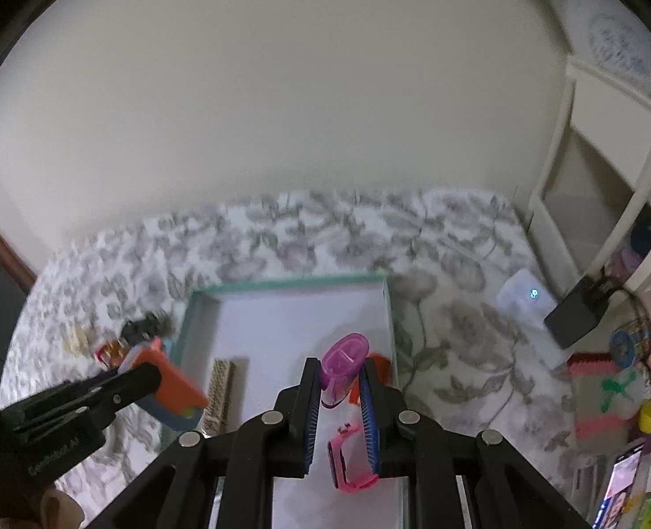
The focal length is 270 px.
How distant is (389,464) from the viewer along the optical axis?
6.0 centimetres

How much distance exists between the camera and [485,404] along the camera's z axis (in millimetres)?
201

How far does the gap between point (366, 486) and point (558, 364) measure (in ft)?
0.76

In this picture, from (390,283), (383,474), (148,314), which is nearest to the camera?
(383,474)

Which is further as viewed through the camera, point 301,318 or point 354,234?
point 354,234

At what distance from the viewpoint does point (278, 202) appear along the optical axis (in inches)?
16.82

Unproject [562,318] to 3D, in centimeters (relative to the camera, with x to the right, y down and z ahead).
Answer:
(22.4, 4.3, 18.2)

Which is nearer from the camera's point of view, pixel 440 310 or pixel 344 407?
pixel 344 407

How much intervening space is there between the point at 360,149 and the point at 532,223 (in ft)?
1.12

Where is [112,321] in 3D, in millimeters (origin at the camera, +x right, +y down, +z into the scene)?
(-350, 80, 338)

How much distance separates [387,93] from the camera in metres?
0.32

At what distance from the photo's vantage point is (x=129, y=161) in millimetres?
415

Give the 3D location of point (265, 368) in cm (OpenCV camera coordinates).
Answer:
(-6.2, 10.5, 25.8)

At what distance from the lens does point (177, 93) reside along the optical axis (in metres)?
0.33

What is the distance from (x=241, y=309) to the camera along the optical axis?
30.8cm

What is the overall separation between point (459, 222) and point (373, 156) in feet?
0.52

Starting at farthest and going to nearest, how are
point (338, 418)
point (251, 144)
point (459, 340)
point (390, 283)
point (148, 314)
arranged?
point (251, 144)
point (148, 314)
point (390, 283)
point (459, 340)
point (338, 418)

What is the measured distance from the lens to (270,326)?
0.29 m

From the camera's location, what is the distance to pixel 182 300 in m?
0.34

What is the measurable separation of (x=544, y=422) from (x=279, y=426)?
0.900ft

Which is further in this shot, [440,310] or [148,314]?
[148,314]

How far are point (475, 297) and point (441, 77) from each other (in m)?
0.30

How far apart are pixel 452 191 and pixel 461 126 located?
0.11 meters
